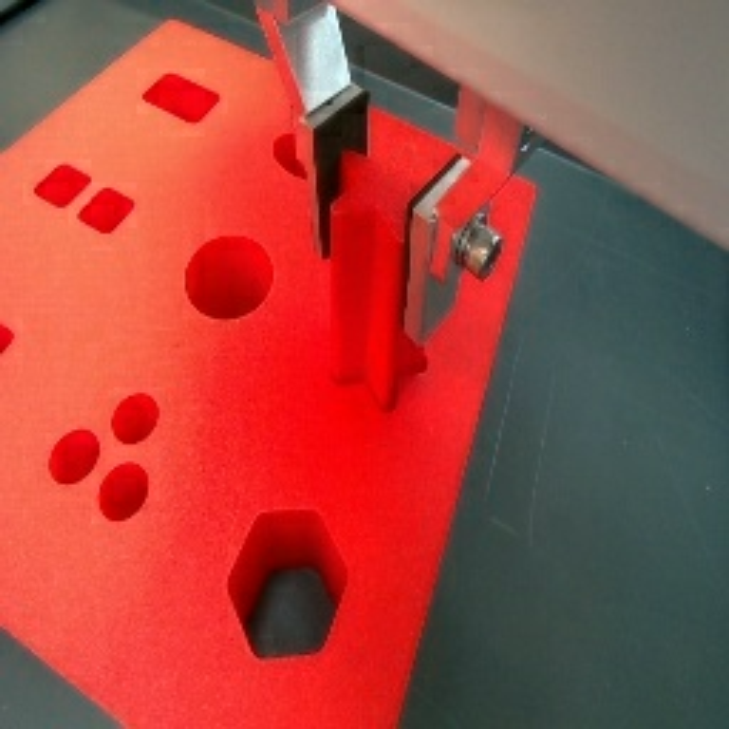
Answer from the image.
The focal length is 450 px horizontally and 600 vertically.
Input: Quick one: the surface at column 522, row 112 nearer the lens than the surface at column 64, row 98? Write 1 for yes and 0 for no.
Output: 1
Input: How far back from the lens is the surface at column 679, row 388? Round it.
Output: 24 cm.
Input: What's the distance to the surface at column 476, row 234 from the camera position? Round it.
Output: 10 cm.
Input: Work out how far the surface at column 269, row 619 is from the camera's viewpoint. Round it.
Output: 17 cm.
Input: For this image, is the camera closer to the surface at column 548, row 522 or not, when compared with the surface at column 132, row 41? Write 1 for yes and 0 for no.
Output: 1
